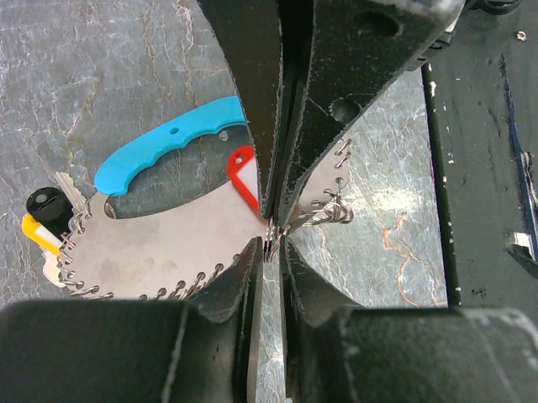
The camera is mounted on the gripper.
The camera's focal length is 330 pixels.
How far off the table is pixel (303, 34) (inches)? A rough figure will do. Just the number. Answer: 6
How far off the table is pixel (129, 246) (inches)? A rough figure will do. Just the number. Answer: 1
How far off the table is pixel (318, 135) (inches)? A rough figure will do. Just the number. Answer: 5
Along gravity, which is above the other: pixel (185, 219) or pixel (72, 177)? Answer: pixel (185, 219)
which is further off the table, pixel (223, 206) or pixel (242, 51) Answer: pixel (242, 51)
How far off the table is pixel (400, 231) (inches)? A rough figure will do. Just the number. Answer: 0
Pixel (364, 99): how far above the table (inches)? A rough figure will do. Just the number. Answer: 6
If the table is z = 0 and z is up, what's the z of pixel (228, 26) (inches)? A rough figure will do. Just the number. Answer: 6
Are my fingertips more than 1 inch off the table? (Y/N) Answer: Y
